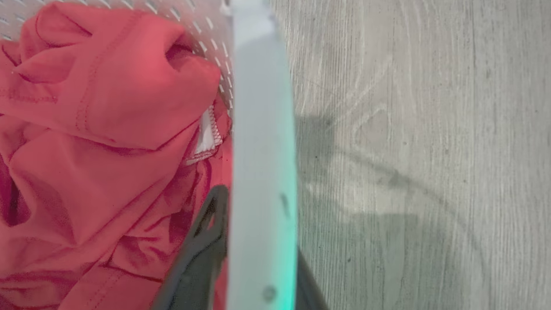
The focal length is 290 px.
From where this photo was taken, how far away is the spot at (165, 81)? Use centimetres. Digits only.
12.0
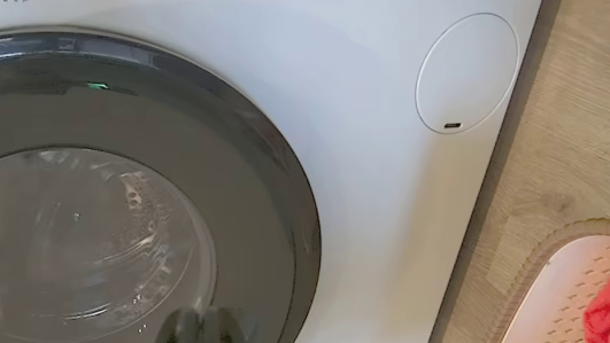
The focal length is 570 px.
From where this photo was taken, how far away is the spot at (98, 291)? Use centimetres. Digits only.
55.1
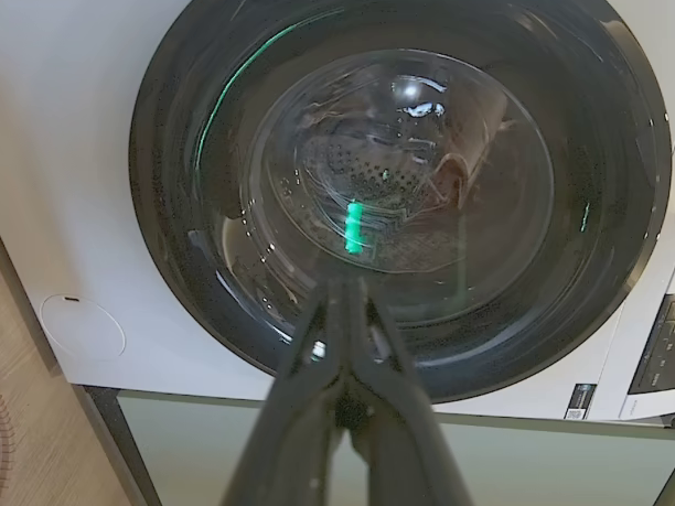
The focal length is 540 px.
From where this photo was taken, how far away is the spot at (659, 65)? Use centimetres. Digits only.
39.5
